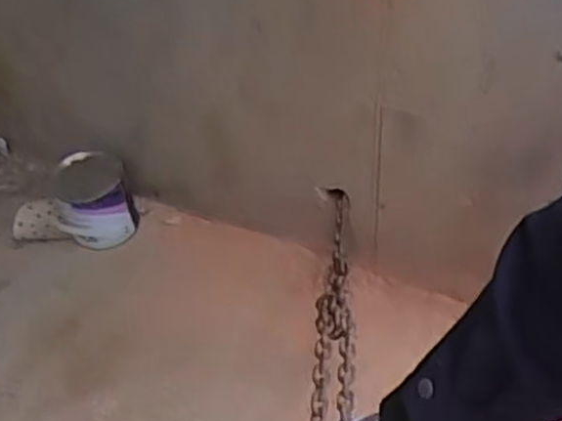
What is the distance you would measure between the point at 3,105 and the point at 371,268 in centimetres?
94.6

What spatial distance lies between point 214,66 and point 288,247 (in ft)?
1.353

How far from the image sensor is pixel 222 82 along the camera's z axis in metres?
1.294

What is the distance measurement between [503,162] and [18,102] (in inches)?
42.63

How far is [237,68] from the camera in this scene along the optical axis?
1.249 m

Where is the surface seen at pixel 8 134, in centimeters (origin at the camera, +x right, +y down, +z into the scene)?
(-67.0, -18.7, 177.1)

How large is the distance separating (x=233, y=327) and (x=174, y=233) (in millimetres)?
275

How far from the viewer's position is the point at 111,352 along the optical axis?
137.9 cm

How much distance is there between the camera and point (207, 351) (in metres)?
1.355

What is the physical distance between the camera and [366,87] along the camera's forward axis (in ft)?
3.999

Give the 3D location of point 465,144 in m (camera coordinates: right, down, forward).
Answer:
(0.285, -0.102, 1.095)

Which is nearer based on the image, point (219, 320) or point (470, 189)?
point (470, 189)

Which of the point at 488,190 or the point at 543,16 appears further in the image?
the point at 488,190

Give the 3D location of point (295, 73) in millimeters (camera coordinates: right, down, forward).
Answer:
(25, -230, 1202)

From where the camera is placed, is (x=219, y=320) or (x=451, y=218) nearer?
(x=451, y=218)

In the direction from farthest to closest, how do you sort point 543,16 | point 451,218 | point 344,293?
point 451,218, point 344,293, point 543,16

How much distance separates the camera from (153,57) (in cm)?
128.5

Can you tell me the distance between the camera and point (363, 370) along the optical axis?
1.320 m

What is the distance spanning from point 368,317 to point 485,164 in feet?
1.328

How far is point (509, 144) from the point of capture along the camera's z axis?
3.528 feet

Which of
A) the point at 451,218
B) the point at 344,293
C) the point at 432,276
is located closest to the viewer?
the point at 344,293

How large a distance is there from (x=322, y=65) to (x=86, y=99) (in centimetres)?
53.8

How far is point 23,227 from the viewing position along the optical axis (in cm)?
160.2
